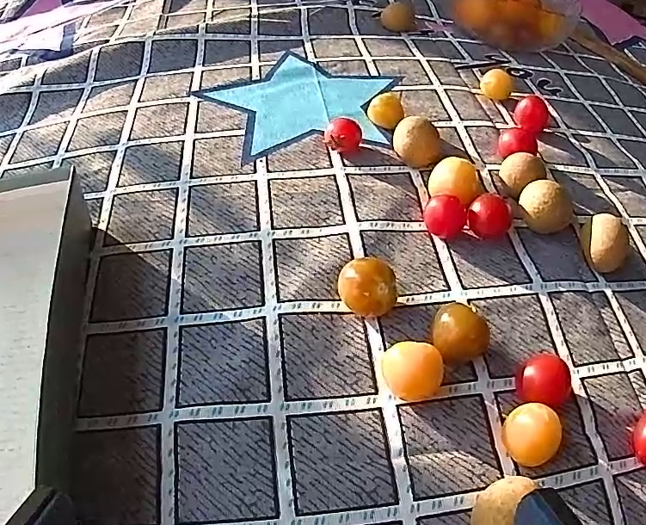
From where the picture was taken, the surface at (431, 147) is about 0.27 m away.
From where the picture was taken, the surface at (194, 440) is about 0.17 m away.
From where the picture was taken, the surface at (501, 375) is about 0.20 m away.
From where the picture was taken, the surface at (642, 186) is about 0.29 m away.
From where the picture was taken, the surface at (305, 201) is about 0.25 m away.
